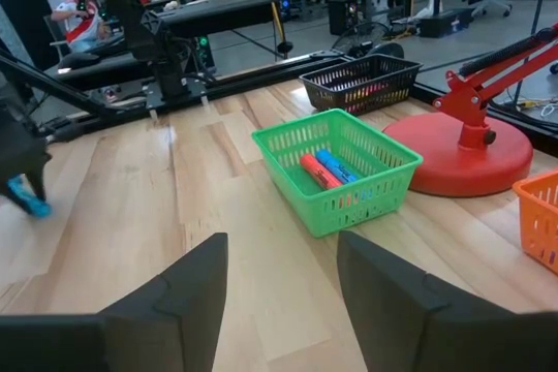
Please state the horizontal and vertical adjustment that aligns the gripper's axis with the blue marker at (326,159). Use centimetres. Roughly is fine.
Right by 7 centimeters / down by 5 centimeters.
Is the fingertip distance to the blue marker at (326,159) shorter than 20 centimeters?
No.
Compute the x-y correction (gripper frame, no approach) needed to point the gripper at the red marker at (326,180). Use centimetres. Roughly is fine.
Right by 6 centimeters / down by 6 centimeters.
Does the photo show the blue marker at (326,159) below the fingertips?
No.
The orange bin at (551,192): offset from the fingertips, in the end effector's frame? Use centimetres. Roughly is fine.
Right by 21 centimeters / down by 3 centimeters / forward by 13 centimeters.
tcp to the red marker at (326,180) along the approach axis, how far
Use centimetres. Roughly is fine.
Roughly 23 centimeters.
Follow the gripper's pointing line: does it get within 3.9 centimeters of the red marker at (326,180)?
No.
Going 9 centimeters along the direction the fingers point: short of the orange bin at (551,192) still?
Yes.
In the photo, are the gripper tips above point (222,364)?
Yes.
